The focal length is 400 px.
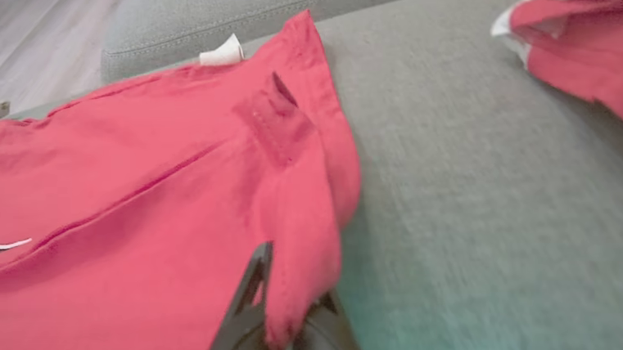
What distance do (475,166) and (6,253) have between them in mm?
198

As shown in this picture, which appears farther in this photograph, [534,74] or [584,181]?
[534,74]

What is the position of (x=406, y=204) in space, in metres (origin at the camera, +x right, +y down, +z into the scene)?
(0.035, 0.011, 0.152)

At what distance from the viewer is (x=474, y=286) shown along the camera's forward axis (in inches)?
4.91

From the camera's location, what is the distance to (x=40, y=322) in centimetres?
13.4

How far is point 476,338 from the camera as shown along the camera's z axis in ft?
0.37

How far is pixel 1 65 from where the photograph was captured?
1564 millimetres

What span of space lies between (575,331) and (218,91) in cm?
19.8

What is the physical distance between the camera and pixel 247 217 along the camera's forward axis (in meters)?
0.15

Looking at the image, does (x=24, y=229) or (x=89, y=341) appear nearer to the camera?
(x=89, y=341)

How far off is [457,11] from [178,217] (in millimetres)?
213

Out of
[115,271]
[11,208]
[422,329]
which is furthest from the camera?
[11,208]

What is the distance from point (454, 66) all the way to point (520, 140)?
0.204ft

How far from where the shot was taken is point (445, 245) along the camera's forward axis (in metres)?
0.14

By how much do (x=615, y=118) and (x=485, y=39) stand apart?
0.08m

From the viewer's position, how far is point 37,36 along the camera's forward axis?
1705 millimetres

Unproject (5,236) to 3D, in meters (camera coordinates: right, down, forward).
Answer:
(-0.143, 0.028, 0.174)

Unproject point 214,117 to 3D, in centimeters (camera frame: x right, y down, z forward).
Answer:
(-5.1, -3.0, 21.3)

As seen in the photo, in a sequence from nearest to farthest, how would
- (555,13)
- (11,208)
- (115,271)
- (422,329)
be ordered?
(422,329) < (115,271) < (555,13) < (11,208)

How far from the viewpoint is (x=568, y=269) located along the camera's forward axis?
12.4 cm

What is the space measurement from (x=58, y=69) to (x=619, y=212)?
64.12 inches

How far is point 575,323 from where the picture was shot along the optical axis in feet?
0.37
